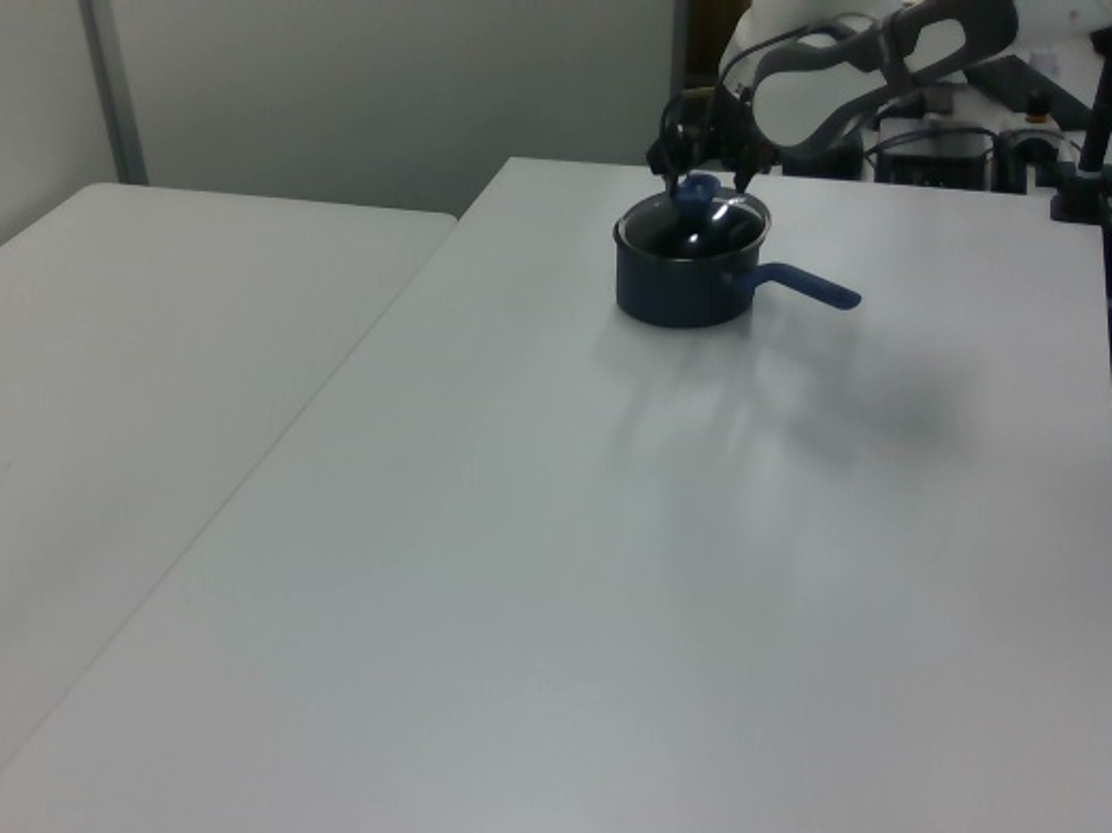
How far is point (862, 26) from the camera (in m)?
1.16
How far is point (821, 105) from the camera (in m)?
1.12
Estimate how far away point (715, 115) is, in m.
1.34
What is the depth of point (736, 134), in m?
1.34
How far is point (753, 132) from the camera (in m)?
1.33
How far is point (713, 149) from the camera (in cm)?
138.2
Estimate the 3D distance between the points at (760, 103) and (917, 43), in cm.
15.6
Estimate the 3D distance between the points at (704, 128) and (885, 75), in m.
0.31
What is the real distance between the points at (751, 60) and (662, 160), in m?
0.16
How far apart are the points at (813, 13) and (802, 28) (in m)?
0.02
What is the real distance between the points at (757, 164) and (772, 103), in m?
0.28
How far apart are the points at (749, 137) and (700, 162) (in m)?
0.07
